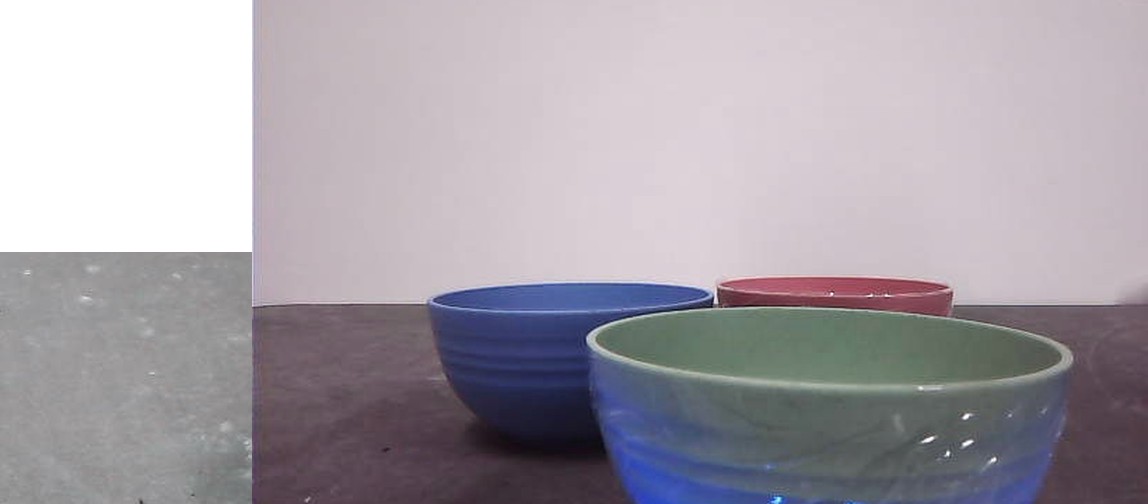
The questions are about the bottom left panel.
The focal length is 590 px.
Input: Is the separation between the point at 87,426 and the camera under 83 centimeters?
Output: yes
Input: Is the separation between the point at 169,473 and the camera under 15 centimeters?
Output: no
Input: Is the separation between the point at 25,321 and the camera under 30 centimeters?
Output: no
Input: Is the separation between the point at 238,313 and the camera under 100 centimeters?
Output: yes
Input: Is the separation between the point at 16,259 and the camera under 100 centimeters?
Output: yes
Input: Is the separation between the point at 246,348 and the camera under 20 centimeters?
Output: no
